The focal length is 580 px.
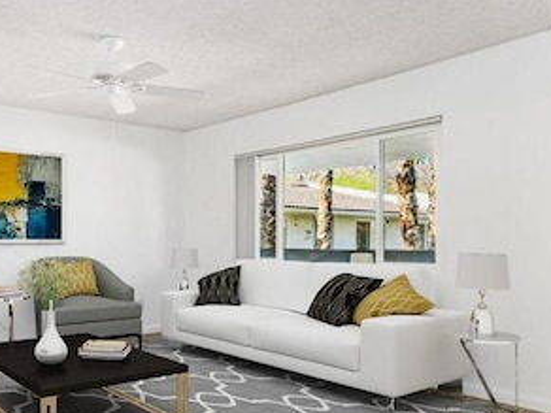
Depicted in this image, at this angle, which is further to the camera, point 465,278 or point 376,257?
point 376,257

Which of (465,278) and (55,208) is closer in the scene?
(465,278)

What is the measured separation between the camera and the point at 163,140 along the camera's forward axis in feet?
22.9

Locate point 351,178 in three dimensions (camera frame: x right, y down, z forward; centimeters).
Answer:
(69, -25, 554)

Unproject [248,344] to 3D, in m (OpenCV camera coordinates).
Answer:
(-0.23, 1.11, 4.63)

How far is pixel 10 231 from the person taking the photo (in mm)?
5550

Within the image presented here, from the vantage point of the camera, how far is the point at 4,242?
5.51 metres

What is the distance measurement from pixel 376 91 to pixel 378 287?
1718mm

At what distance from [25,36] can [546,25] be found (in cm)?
335

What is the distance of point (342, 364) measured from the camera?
12.8ft

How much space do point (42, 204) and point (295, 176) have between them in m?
2.64

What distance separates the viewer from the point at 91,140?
20.6ft

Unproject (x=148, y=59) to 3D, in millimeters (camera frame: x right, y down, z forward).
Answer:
(-964, -1094, 4330)

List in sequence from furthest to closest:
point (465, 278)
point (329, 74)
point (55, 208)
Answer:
1. point (55, 208)
2. point (329, 74)
3. point (465, 278)

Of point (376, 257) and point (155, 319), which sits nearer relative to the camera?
point (376, 257)

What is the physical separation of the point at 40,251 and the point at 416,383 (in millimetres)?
3924

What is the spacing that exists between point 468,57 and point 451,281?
165 cm

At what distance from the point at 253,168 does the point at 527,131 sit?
3.03 metres

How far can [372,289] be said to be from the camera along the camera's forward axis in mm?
4429

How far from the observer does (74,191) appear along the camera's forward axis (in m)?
6.09

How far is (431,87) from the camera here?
15.4ft

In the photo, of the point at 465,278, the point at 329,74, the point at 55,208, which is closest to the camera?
the point at 465,278

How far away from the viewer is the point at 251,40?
403 centimetres
